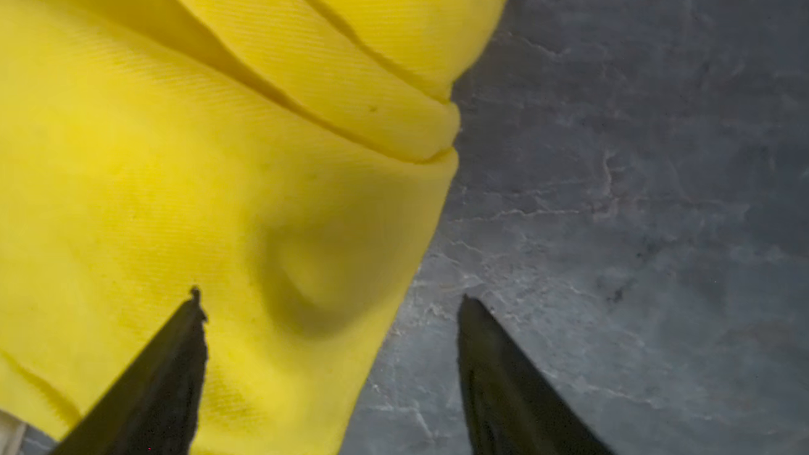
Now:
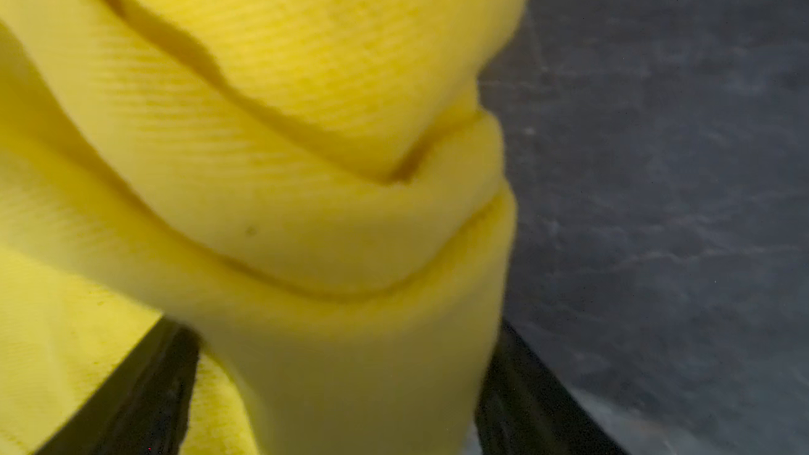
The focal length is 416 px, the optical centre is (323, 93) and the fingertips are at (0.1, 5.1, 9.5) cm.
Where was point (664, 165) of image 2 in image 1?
[524, 159]
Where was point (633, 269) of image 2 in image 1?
[502, 219]
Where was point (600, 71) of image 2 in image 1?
[501, 101]
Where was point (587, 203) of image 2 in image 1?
[484, 177]
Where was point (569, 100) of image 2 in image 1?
[483, 115]
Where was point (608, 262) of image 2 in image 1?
[490, 214]
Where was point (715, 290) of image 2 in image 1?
[539, 234]
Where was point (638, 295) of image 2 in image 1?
[502, 235]
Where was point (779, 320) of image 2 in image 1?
[565, 253]
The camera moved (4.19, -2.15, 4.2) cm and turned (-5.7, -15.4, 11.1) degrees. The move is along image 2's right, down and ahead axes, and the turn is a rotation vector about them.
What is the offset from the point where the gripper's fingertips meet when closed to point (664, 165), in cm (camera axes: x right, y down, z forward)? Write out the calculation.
In image 1: (524, 159)
Lens distortion: small
With the camera's turn undone = (524, 159) rotated by (5.7, 15.4, -11.1) degrees = (692, 66)
Parallax in y = 66 - 165 = -99 px
Pixels from centre = 66 - 93 = -27 px
Depth = (focal length * move down - pixels from centre * move ahead) / parallax = (416 * (-2.15) - (-27) * 4.2) / (-99) = (-894.4 - (-113.4)) / (-99) = -781 / (-99) = 7.9 cm
Right of the camera = (x - centre x) * depth / focal length = (664 - 323) * 7.9 / 416 = 6.5 cm
Down from the camera = (y - centre y) * depth / focal length = (165 - 93) * 7.9 / 416 = 1.4 cm
Offset = (right, down, depth) - fingertips = (6.5, 1.4, 7.9) - (0.1, 5.1, 9.5) = (6.4, -3.7, -1.6) cm
Would the fingertips close on that exact spot? no
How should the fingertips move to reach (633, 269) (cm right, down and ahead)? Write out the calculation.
In image 1: (502, 219)
Lens distortion: small
With the camera's turn undone = (502, 219) rotated by (5.7, 15.4, -11.1) degrees = (671, 139)
Parallax in y = 139 - 269 = -130 px
Pixels from centre = 139 - 93 = 46 px
Depth = (focal length * move down - pixels from centre * move ahead) / parallax = (416 * (-2.15) - 46 * 4.2) / (-130) = (-894.4 - 193.2) / (-130) = -1087.6 / (-130) = 8.4 cm
Right of the camera ≈ 6.3 cm
Down from the camera ≈ 3.3 cm
Offset = (right, down, depth) - fingertips = (6.3, 3.3, 8.4) - (0.1, 5.1, 9.5) = (6.2, -1.8, -1.1) cm
Would the fingertips close on that exact spot? no
